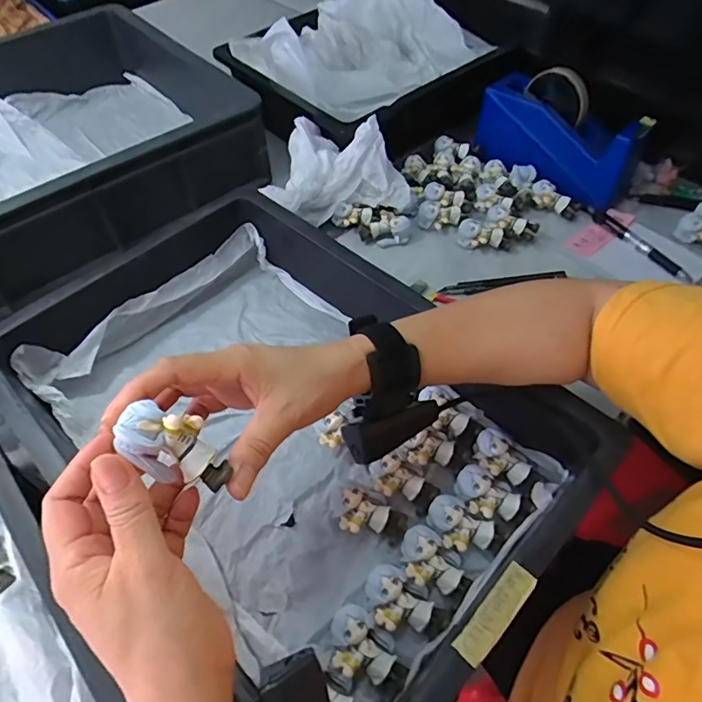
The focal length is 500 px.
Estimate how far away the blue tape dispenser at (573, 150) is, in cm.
63.8
